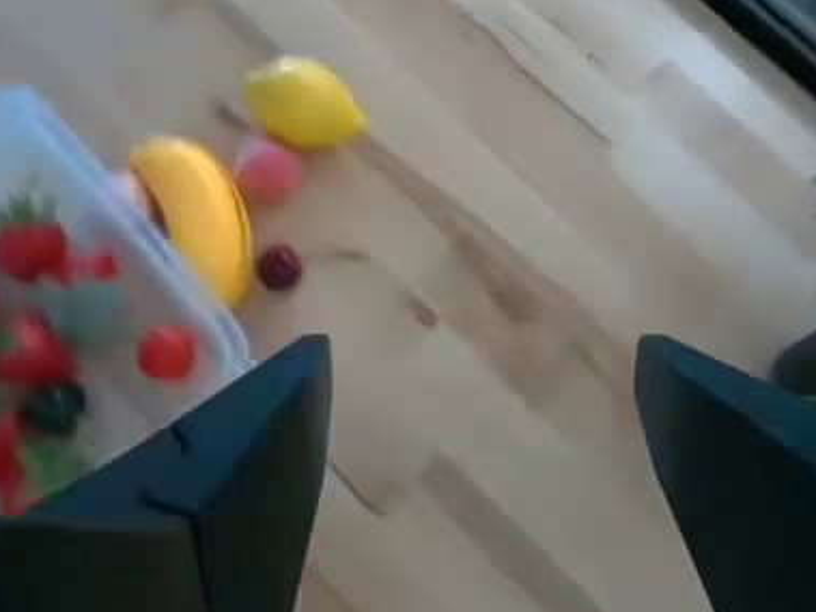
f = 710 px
**From the camera's perspective, does the hand sit right or left of the yellow lemon at column 306, row 104?**
Right

**which way do i move the gripper sideways to line up with the dark cherry at column 278, row 266?**
Left

**in the photo, does the dark cherry at column 278, row 266 have to go down or up to get to the yellow lemon at column 306, row 104?**
Up

